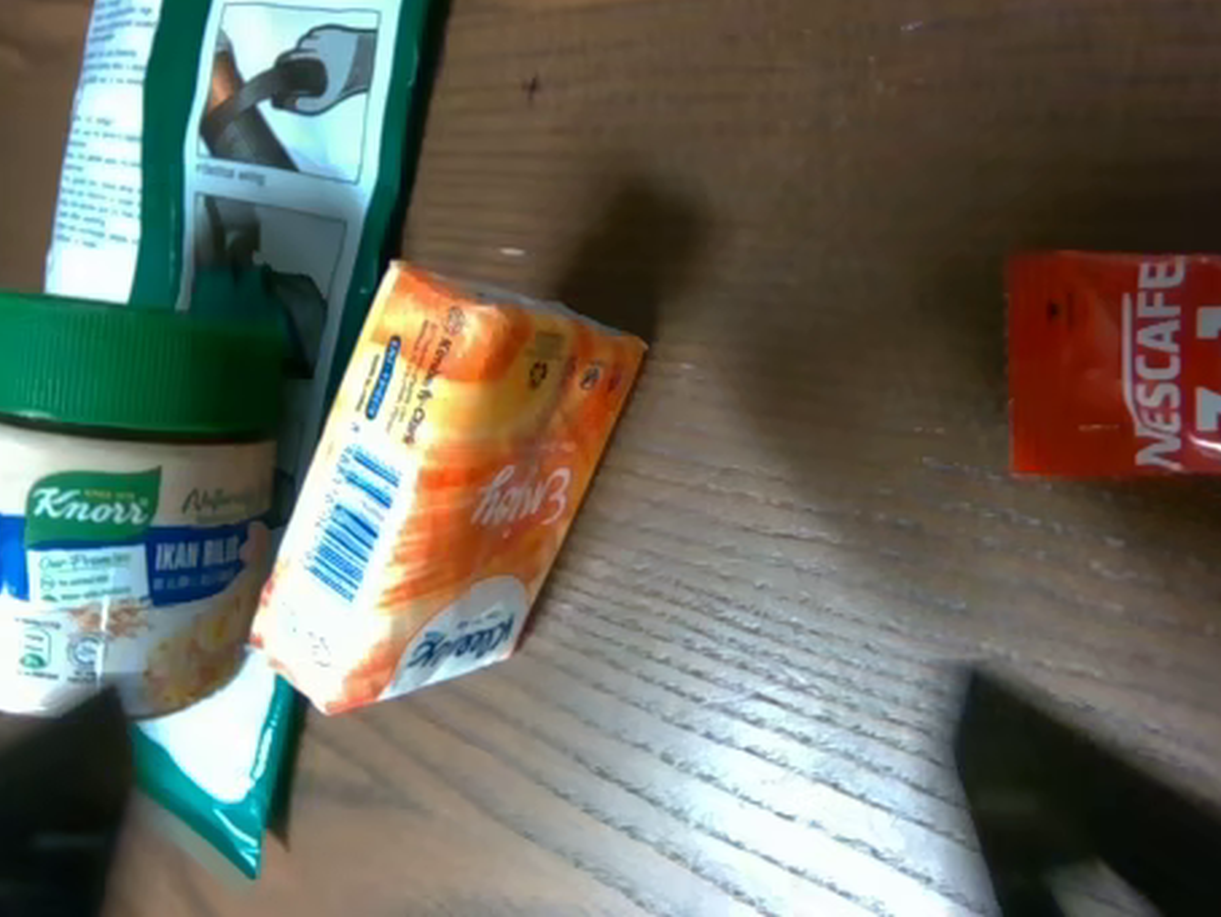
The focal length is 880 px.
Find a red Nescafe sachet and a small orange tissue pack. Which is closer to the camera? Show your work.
Red Nescafe sachet: at (1208, 356), depth ≈ 11.4 cm
Small orange tissue pack: at (442, 488), depth ≈ 13.8 cm
Comparison: 11.4 < 13.8
Closer: red Nescafe sachet
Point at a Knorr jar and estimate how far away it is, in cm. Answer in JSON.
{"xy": [92, 498], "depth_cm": 16.6}
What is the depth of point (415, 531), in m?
0.139
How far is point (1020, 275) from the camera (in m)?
0.129
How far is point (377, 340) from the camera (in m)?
0.139
